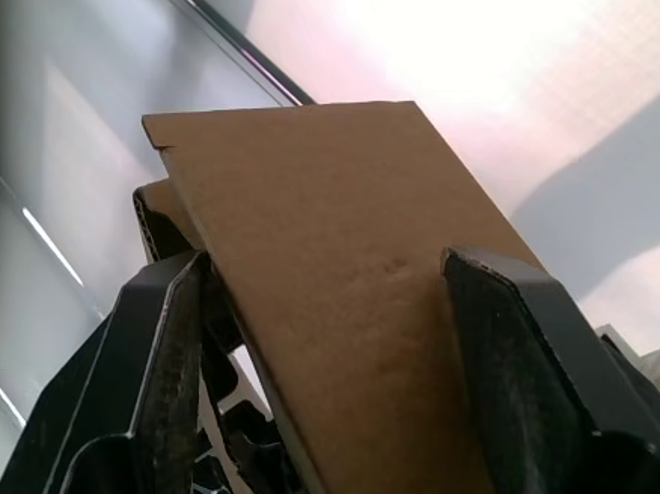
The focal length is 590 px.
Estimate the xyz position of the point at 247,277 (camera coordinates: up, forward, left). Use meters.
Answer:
(-0.005, 0.098, 0.014)

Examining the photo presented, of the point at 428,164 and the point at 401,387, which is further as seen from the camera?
the point at 428,164

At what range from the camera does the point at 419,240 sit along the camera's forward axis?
11.7 centimetres

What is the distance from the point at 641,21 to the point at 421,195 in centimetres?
73.0

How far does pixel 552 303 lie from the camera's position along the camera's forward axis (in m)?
0.076

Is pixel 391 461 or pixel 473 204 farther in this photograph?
pixel 473 204

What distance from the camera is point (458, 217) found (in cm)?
12.5

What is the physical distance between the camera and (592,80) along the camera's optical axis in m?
0.771

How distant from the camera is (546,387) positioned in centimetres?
6.8

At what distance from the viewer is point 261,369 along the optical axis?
3.57 inches

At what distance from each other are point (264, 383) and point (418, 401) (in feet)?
0.079

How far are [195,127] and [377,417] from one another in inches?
2.61

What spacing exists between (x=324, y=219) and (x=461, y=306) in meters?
0.031

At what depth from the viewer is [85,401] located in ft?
0.206

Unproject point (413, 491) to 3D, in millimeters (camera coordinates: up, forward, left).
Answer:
(-35, 85, -12)

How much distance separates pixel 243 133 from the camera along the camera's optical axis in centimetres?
11.7

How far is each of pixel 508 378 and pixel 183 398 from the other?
0.140 feet

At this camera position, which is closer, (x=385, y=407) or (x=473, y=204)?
(x=385, y=407)

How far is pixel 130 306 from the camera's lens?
0.246 ft

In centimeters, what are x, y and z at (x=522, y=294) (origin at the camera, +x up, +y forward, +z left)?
(-0.6, 7.6, -2.4)
